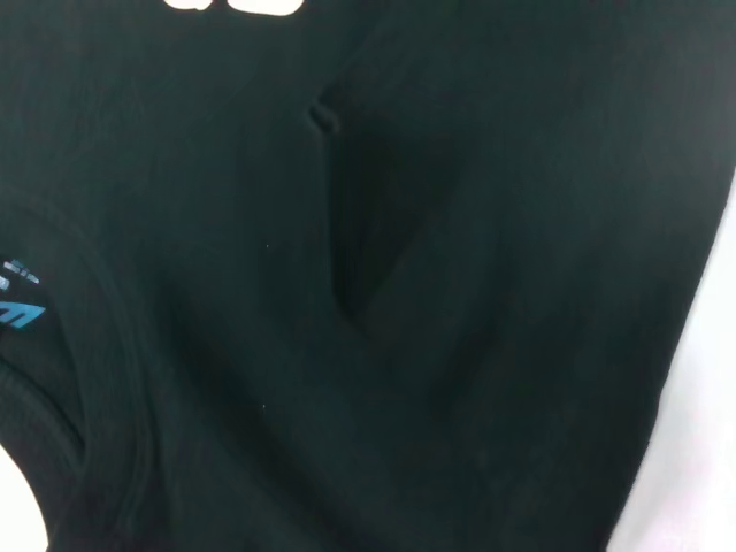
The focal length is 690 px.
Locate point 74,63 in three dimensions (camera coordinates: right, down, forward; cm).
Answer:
(-12.7, -9.1, 29.7)

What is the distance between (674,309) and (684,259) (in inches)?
0.59

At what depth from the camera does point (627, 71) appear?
21.5 cm

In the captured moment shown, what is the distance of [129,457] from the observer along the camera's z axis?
0.255 meters

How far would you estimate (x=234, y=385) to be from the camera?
9.67 inches

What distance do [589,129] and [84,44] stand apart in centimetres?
21.2

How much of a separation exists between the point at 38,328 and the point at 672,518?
0.776ft

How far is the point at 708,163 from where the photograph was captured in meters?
0.204

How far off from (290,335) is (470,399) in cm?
6.7

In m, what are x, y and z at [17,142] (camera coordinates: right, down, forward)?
(-0.152, -0.058, 0.300)

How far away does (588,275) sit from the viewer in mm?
212

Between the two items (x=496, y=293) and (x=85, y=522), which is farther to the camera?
(x=85, y=522)

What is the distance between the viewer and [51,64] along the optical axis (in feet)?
0.989

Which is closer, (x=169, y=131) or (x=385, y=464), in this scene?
(x=385, y=464)

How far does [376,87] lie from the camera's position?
0.803 ft

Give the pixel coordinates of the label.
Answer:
[17,299]

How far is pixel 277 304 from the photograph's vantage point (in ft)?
0.806
